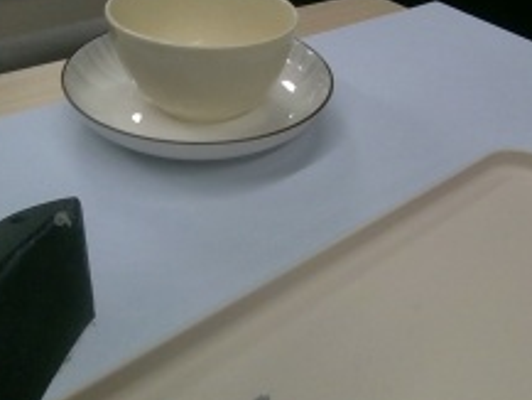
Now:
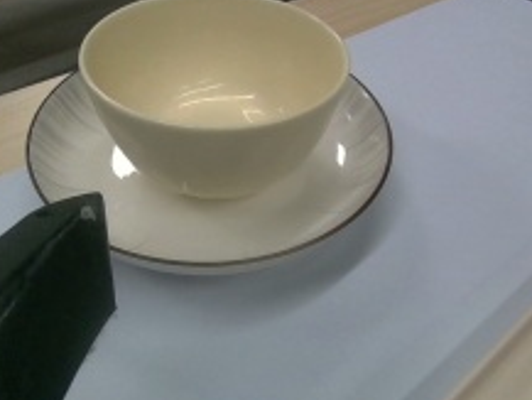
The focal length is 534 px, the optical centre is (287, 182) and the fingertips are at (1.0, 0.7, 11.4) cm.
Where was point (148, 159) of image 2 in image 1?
[153, 80]
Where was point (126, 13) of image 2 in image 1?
out of view
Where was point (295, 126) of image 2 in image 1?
[254, 56]
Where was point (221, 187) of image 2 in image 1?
[203, 104]
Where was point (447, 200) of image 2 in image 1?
[378, 134]
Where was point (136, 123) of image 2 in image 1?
[144, 45]
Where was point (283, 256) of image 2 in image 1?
[243, 139]
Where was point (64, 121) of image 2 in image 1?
[89, 69]
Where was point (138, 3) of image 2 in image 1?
out of view
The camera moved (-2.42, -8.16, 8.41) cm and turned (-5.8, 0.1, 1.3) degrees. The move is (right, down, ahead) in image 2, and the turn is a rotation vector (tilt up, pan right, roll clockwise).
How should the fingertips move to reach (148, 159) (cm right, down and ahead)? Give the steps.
Match in image 1: (153, 80)
Lens distortion: small
Without the rotation = (153, 80) rotated by (5.8, -0.1, -1.3) degrees = (146, 26)
Shift in y = 26 − 159 = -133 px
Pixels from centre = 26 − 182 = -156 px
Depth = (focal length × move down − pixels from centre × move ahead) / shift = (534 × (-8.16) − (-156) × 8.41) / (-133) = (-4357.44 − (-1311.96)) / (-133) = -3045.48 / (-133) = 22.9 cm
Right of the camera = (x − centre x) × depth / focal length = (148 − 287) × 22.9 / 534 = -6.0 cm
Down from the camera = (y − centre y) × depth / focal length = (159 − 182) × 22.9 / 534 = -1.0 cm
Offset = (right, down, depth) − fingertips = (-6.0, -1.0, 22.9) − (1.0, 0.7, 11.4) = (-7.0, -1.7, 11.5) cm
Between the fingers? no
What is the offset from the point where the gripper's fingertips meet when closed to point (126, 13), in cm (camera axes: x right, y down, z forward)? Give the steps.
Match in image 1: out of view, so can't triangulate
Depth by eye ≈ 25.9 cm
Right of the camera = (x − centre x) × depth / focal length = (126 − 287) × 25.9 / 534 = -7.8 cm
Down from the camera = (y − centre y) × depth / focal length = (13 − 182) × 25.9 / 534 = -8.2 cm
Offset = (right, down, depth) − fingertips = (-7.8, -8.2, 25.9) − (1.0, 0.7, 11.4) = (-8.8, -8.9, 14.5) cm
Between the fingers? no
